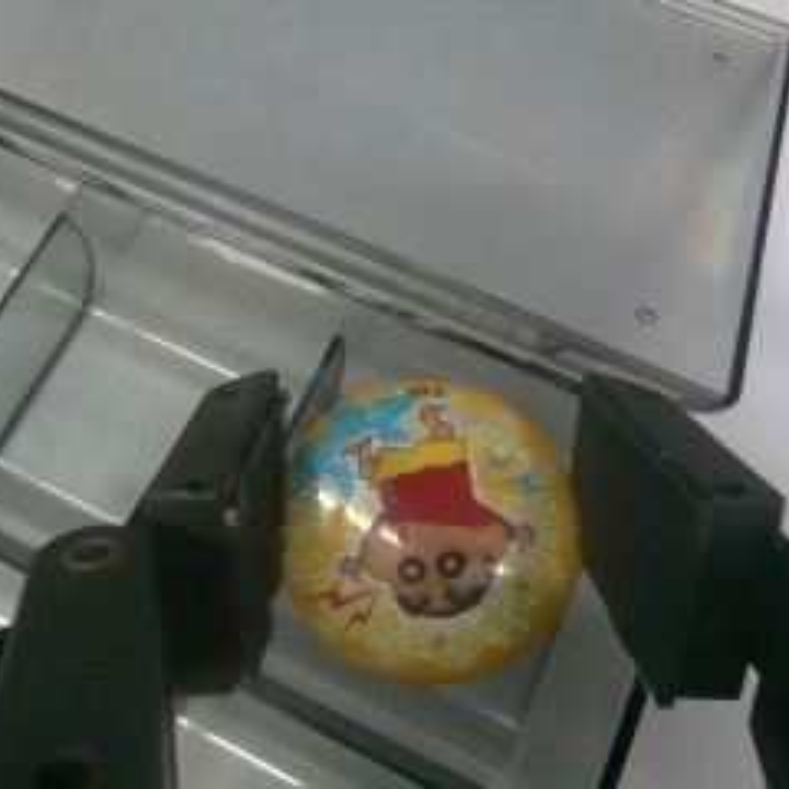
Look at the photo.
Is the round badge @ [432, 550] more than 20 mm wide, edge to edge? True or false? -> True
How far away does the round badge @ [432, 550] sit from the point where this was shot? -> 84 mm
